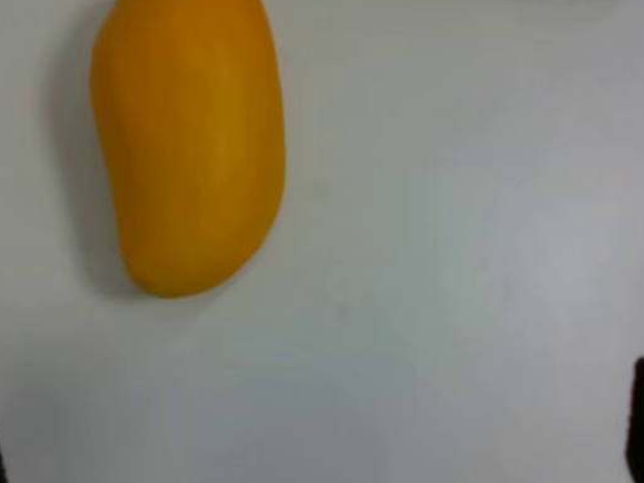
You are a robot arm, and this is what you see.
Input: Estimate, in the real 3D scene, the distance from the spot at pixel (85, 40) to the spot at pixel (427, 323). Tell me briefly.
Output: Looks like 6.6 inches.
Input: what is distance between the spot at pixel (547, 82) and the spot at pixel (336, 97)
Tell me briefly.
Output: Looks like 3.5 inches.
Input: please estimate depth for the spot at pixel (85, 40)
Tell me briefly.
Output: Estimated at 10.9 inches.
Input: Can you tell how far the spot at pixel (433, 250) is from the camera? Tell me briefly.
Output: The spot at pixel (433, 250) sits about 11.8 inches away.
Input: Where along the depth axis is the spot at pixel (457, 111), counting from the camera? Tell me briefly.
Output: About 12.3 inches.
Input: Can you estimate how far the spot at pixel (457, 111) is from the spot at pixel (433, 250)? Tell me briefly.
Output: 2.3 inches
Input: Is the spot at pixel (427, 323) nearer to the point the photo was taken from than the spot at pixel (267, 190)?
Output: no
